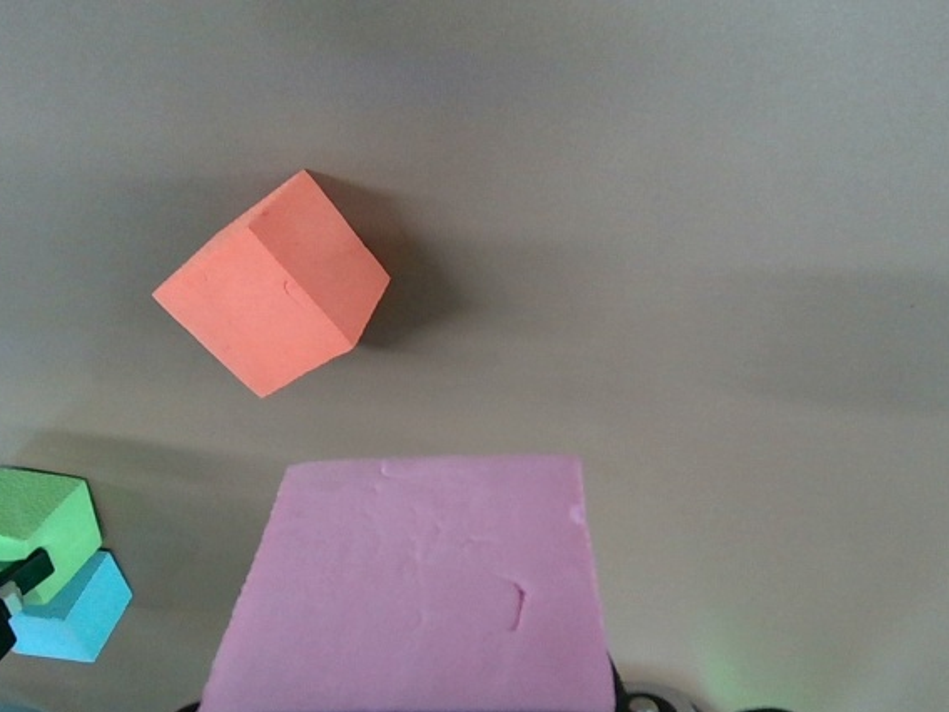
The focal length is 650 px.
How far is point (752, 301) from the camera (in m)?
0.287
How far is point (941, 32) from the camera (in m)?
0.216
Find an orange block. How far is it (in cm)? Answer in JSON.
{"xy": [279, 293], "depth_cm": 24.7}
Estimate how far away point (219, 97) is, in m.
0.264
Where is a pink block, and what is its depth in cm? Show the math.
Position in the image: (413, 652)
Edges: (228, 628), (602, 628)
Span in pixels = 602 - 228 = 374 px
Actual span ≈ 6.1 cm
Distance = focal length · actual span / span in pixels = 650 · 6.1 / 374 = 10.6 cm
